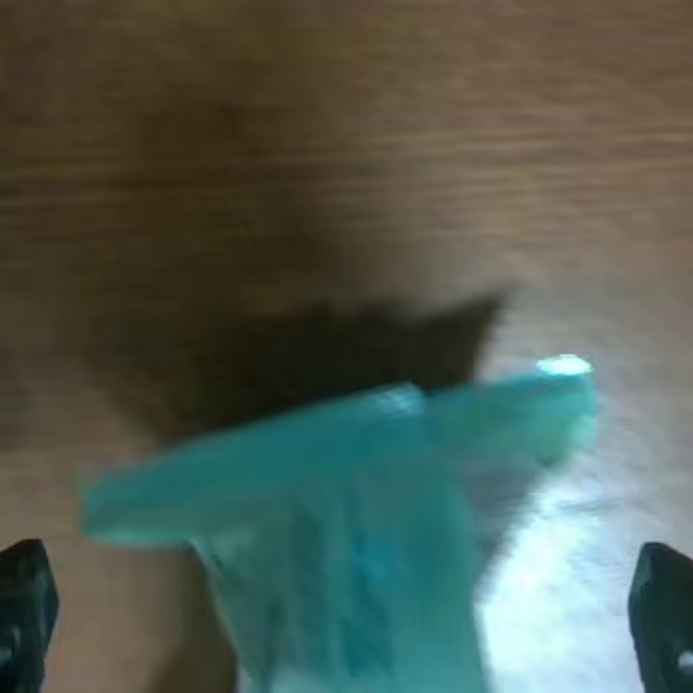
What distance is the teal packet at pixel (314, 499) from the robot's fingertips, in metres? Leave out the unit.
0.015
